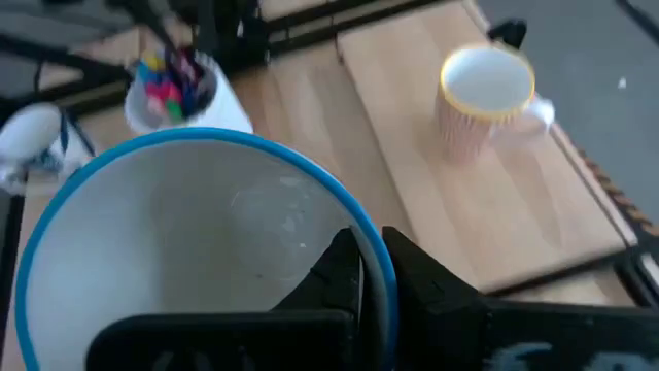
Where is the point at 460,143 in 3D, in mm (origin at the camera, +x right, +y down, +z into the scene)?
(128, -45, 344)

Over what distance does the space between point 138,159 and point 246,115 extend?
439 millimetres

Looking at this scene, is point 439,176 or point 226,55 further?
point 226,55

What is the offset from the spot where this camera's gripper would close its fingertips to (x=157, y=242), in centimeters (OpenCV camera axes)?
(-7.3, 0.1, 0.7)

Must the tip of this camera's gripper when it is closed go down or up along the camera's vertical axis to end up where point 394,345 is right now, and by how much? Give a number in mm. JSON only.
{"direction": "down", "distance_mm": 20}

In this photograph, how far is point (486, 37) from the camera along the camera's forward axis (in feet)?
1.532

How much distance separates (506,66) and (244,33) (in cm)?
39.5

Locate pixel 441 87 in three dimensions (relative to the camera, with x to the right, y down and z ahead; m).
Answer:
(0.098, -0.093, 0.311)

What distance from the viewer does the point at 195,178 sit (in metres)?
0.109

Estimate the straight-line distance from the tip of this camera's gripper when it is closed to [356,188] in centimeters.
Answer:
33.6

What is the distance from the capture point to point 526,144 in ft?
1.281

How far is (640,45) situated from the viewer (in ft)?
4.856

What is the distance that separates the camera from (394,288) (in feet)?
0.262

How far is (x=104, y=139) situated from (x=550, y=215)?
0.633 meters

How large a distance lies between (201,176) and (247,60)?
1.602ft

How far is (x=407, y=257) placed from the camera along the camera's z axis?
0.084 meters

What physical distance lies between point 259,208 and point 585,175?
390mm

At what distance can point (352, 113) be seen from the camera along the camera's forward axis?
49.2cm

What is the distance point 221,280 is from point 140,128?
31.5 cm

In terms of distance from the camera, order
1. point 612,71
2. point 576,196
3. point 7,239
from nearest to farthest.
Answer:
point 576,196
point 7,239
point 612,71

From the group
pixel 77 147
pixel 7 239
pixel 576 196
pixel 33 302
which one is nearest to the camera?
pixel 33 302

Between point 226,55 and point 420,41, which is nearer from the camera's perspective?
point 420,41

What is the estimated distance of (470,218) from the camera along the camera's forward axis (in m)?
0.364

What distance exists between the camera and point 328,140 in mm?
479

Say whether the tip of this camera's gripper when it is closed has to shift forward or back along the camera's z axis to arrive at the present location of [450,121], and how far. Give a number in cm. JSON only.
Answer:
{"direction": "forward", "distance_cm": 21.1}

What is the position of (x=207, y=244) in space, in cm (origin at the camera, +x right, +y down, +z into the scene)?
(-4.8, 2.1, 12.5)

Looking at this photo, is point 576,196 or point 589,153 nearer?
point 576,196
